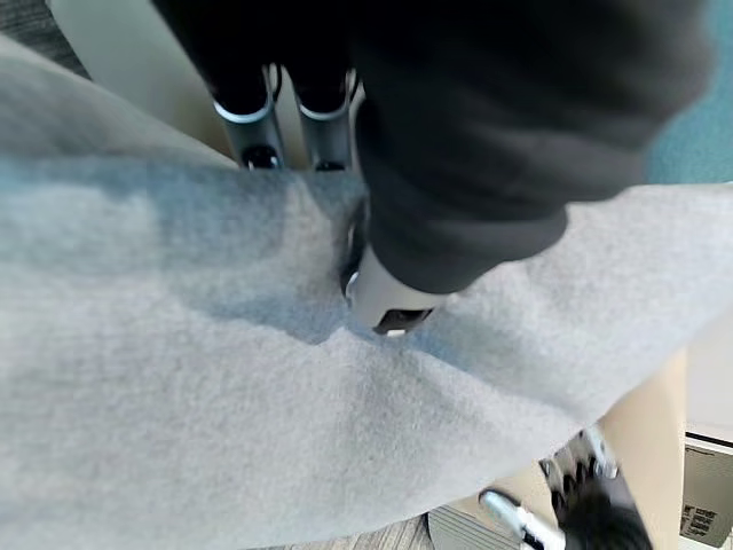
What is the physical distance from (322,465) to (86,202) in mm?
117

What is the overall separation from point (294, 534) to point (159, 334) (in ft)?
0.337

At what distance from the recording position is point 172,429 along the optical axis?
113mm

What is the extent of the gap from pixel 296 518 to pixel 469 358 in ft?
0.314

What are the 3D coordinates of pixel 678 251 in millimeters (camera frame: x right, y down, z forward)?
(108, -16, 127)

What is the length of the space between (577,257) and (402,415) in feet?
0.293

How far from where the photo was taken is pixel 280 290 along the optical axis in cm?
11.5

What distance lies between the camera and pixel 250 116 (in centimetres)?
11.1

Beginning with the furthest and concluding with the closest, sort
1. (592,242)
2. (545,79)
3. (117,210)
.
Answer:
(592,242)
(117,210)
(545,79)

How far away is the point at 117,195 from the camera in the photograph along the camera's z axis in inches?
3.59

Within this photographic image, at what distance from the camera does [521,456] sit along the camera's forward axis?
0.165 m

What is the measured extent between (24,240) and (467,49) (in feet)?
0.350

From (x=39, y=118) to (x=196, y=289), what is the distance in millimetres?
56

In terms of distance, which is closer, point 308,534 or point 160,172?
point 160,172

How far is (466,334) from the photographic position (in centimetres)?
13.8

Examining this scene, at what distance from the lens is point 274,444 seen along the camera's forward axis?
13.1 centimetres

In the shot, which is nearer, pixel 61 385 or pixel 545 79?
pixel 545 79

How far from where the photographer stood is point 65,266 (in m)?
0.092

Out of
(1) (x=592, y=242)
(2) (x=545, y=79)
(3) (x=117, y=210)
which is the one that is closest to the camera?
(2) (x=545, y=79)

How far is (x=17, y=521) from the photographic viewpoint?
97mm

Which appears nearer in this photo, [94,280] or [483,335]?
[94,280]

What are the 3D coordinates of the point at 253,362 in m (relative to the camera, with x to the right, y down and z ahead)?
(-0.040, 0.022, 0.120)

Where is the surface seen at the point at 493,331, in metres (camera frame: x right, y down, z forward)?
(0.045, 0.014, 0.136)
